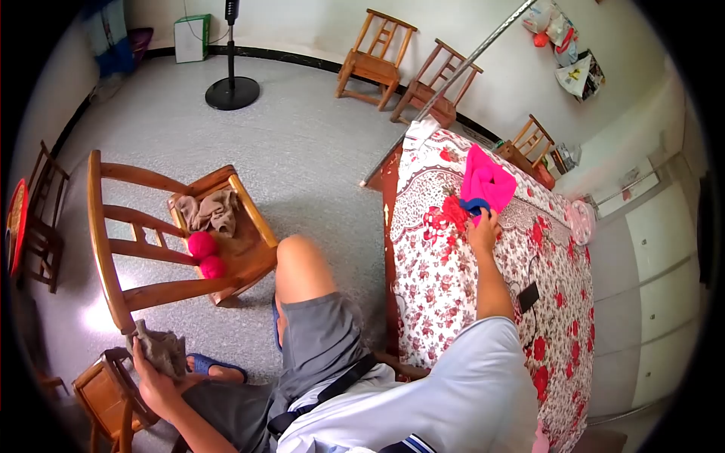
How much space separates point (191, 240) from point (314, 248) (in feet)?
1.100

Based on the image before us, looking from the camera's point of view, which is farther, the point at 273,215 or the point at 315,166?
the point at 315,166

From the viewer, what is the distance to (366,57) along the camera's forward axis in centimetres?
133.6

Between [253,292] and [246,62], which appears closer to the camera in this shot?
[253,292]

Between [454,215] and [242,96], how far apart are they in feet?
4.485

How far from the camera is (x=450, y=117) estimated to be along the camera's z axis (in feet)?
4.372

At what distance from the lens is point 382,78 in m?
1.305

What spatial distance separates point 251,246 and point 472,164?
0.789 meters

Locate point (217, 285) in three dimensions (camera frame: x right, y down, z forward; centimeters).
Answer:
(-34.2, 13.6, 46.8)

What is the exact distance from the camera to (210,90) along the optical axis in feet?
3.646

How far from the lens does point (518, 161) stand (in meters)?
1.561

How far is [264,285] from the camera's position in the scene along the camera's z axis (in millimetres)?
848

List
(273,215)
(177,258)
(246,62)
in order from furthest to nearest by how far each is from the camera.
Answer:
(246,62), (273,215), (177,258)

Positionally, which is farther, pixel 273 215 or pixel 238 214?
pixel 273 215

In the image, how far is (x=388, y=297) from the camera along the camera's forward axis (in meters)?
0.826

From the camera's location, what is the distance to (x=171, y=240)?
0.730 meters

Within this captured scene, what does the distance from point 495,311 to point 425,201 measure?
0.421 m

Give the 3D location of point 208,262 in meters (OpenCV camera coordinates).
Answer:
(-0.392, 0.087, 0.502)

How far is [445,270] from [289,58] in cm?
183.6

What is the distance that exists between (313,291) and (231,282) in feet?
0.740

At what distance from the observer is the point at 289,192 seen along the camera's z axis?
1.044 m

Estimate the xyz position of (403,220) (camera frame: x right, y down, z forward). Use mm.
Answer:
(149, -29, 807)

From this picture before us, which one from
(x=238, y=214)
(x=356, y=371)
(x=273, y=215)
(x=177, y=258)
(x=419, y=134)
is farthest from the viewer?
(x=273, y=215)
